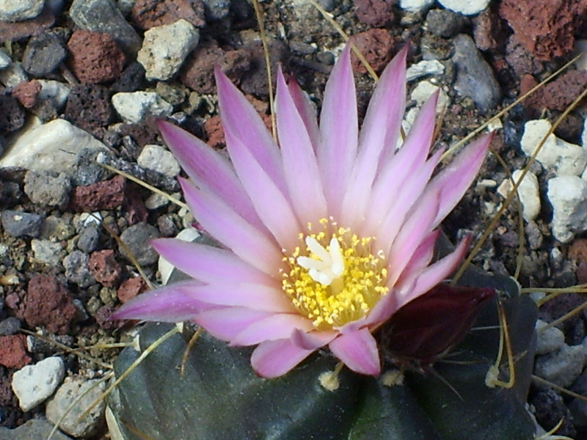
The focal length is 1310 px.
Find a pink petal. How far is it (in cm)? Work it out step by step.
Location: (376, 138)
Edges: (348, 225), (404, 48)
Size in pixels = sqrt((404 - 348)**2 + (225 - 48)**2) = 186 px
True size ~ 2.8 cm
Depth = focal length * true size / size in pixels = 1310 * 2.8 / 186 = 19.7 cm
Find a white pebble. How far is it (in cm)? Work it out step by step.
Location: (37, 381)
Edges: (18, 400), (62, 359)
Size in pixels = sqrt((62 - 18)**2 + (400 - 359)**2) = 60 px
True size ~ 1.1 cm
Depth = focal length * true size / size in pixels = 1310 * 1.1 / 60 = 24.0 cm
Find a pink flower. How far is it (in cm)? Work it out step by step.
Location: (311, 222)
Edges: (144, 319), (434, 116)
Size in pixels = sqrt((434 - 144)**2 + (319 - 116)**2) = 354 px
True size ~ 5.3 cm
Depth = focal length * true size / size in pixels = 1310 * 5.3 / 354 = 19.6 cm
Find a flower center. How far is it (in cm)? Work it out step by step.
Location: (334, 276)
Edges: (286, 293), (384, 259)
Size in pixels = sqrt((384 - 286)**2 + (293 - 259)**2) = 104 px
True size ~ 1.6 cm
Depth = focal length * true size / size in pixels = 1310 * 1.6 / 104 = 20.2 cm
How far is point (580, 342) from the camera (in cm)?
26.9
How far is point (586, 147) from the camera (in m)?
0.290
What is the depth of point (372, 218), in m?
0.199
